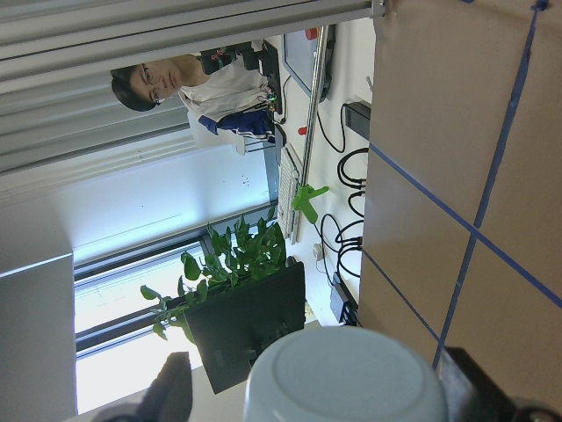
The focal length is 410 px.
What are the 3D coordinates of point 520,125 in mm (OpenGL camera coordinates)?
(229, 83, -394)

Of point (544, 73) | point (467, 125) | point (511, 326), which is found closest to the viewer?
point (544, 73)

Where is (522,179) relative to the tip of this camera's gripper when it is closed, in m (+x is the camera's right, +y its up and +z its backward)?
(0.230, 0.089, -0.250)

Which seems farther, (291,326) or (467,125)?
(291,326)

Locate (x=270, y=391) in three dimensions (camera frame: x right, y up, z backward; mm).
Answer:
(-5, -64, -144)

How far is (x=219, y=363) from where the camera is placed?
1.140 metres

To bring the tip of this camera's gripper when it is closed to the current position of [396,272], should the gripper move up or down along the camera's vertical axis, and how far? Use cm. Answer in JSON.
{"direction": "down", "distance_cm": 5.1}

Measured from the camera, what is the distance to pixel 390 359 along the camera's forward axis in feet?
0.502

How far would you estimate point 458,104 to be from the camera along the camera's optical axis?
0.459 meters

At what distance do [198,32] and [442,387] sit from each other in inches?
16.76

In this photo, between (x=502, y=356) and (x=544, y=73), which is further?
(x=502, y=356)

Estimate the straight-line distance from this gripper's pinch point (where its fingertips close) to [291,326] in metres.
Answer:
1.068

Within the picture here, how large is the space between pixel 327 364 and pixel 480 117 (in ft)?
1.238

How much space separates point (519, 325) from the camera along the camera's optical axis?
18.79 inches

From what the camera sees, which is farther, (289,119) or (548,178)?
(289,119)

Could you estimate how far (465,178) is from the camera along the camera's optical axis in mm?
486

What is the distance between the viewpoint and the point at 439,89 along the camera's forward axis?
480 millimetres

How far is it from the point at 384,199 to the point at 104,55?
1.511 feet

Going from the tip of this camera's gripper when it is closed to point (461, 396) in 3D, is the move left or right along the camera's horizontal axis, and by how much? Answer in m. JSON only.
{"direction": "right", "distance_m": 0.044}

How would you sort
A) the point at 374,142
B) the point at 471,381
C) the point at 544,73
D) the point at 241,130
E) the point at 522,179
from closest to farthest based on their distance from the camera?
1. the point at 471,381
2. the point at 544,73
3. the point at 522,179
4. the point at 374,142
5. the point at 241,130

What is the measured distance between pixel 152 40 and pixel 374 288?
2.016ft

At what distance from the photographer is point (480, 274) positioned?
20.20 inches

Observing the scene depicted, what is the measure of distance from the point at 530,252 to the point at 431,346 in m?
0.318

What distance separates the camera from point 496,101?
1.346 feet

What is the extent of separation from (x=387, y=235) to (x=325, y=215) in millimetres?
471

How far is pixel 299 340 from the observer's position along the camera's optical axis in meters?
0.166

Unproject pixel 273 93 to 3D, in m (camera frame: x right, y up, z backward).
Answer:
(-0.028, 0.352, -1.227)
